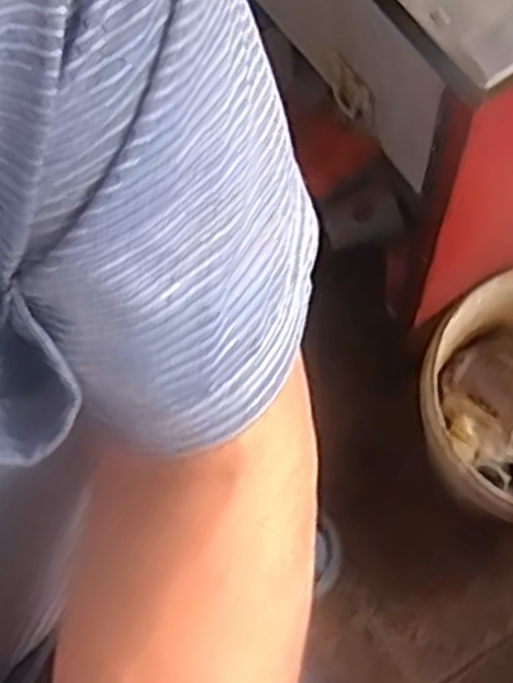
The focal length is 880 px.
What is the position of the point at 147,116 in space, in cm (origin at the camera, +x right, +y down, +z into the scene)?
(-2.8, -5.8, 22.5)

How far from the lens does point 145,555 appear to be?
0.298 m

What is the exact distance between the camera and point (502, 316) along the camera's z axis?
1.014 metres

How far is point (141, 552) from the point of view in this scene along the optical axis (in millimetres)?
299

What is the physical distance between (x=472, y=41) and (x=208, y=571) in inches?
12.45

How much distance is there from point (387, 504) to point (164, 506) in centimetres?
85.6

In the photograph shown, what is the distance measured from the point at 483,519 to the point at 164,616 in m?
0.858

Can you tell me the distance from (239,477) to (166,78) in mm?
130

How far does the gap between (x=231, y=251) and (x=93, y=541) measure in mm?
118

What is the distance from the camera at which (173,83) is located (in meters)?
0.225

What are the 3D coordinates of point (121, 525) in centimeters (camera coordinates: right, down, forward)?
(-4.4, 6.1, 30.8)

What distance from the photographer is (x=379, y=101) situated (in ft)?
1.994

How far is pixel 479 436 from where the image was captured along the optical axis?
3.453 feet

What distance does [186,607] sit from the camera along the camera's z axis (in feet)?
0.940

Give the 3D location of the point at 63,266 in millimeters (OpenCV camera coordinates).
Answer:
(-51, -21, 244)

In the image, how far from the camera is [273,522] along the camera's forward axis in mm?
294

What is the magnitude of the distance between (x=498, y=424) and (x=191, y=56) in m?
0.894

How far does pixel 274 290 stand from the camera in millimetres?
287
